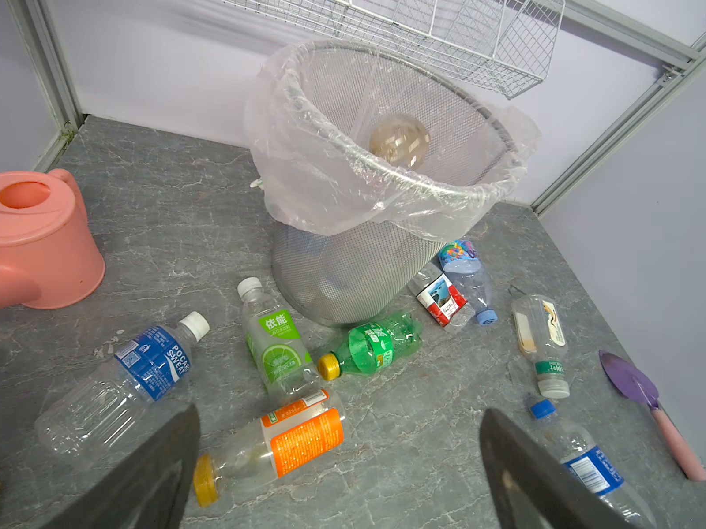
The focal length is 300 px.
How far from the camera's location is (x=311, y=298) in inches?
16.11

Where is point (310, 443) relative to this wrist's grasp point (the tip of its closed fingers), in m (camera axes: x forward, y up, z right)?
(0.209, -0.123, -0.037)

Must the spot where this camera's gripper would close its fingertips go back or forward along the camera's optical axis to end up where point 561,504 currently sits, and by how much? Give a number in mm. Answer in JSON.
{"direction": "back", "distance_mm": 30}

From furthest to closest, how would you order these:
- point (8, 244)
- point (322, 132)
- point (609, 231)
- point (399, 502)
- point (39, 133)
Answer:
point (609, 231) > point (39, 133) > point (399, 502) > point (8, 244) > point (322, 132)

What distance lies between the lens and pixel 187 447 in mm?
87

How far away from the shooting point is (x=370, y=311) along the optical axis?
0.436m

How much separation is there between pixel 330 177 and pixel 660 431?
2.457ft

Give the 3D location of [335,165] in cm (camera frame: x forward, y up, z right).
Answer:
(23.4, 7.4, -1.5)

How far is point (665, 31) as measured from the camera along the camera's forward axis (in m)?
0.624

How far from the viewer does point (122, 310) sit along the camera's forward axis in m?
0.360

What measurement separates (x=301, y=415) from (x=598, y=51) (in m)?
0.842

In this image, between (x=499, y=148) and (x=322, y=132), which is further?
(x=499, y=148)

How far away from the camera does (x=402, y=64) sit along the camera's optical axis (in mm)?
402

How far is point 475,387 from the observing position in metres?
0.490

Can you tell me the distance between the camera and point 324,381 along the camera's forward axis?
406mm

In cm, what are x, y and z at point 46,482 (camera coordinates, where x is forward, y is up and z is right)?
(25.6, -19.0, -28.6)

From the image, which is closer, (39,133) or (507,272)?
(39,133)

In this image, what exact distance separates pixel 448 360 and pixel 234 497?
0.350 meters

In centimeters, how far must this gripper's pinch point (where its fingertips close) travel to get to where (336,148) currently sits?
18.9

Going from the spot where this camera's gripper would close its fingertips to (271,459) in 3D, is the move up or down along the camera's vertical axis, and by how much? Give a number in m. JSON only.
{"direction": "down", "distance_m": 0.131}

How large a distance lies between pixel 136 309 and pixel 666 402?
976mm

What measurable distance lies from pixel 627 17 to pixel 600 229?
0.415 metres

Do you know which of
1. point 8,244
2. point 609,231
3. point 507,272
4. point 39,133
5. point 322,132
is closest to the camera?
point 322,132

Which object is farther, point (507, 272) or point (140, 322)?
point (507, 272)

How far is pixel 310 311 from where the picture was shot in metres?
0.434

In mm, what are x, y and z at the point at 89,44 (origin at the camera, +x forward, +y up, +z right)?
(462, 348, -445)

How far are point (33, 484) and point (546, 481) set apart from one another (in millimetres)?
410
